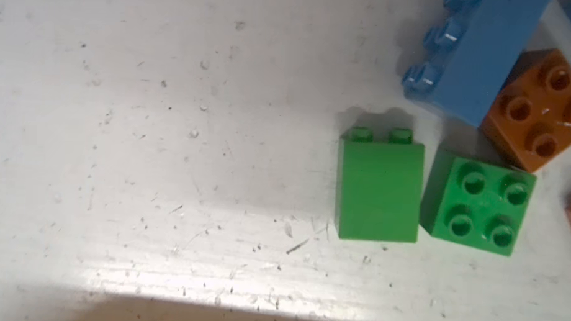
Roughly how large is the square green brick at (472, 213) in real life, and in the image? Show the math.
True size ≈ 3.0 cm
Endpoints: (464, 244), (486, 163)
Size in pixels = √((486 − 464)² + (244 − 163)²) = 84 px
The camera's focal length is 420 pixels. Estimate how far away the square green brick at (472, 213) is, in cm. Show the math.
Distance from the camera = focal length × true size / size in pixels = 420 × 3.0 / 84 = 15.0 cm
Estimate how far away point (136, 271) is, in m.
0.202
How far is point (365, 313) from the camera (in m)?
0.193
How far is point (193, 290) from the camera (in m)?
0.200
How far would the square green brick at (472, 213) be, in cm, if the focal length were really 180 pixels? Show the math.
Distance from the camera = focal length × true size / size in pixels = 180 × 3.0 / 84 = 6.4 cm
